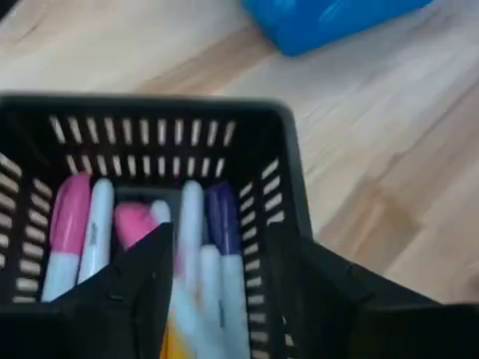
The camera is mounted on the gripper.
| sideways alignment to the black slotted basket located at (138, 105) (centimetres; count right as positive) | -3 |
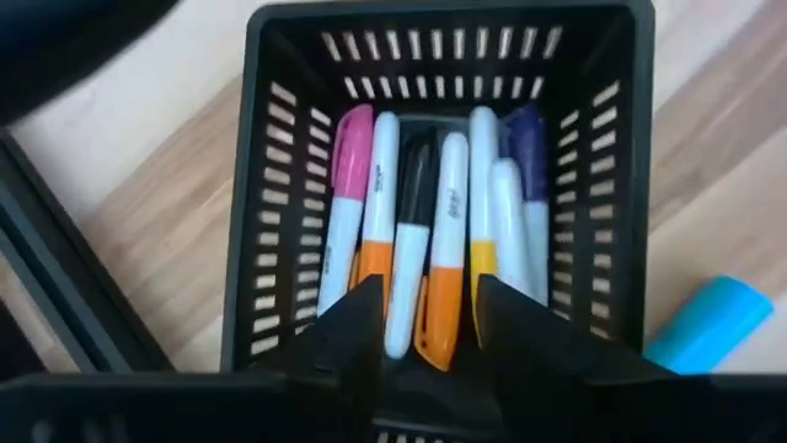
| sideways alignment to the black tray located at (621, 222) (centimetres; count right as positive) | 5 |
